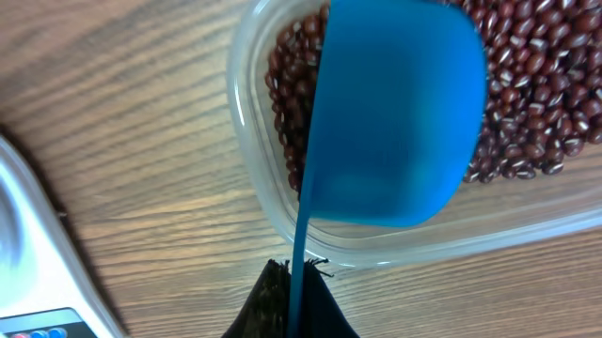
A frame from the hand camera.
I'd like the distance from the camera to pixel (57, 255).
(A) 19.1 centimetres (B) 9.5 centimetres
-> (A) 19.1 centimetres
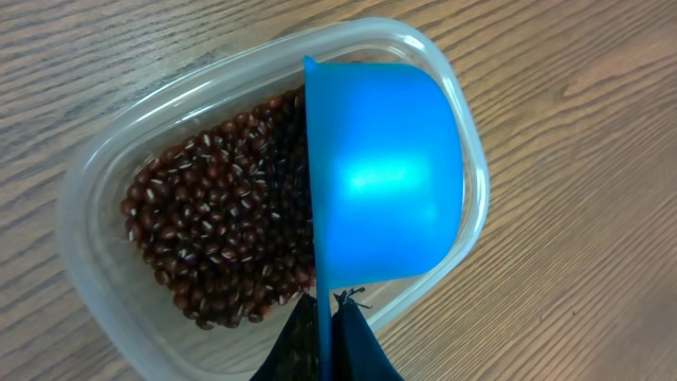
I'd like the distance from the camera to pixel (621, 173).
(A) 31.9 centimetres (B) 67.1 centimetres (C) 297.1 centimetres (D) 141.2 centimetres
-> (A) 31.9 centimetres
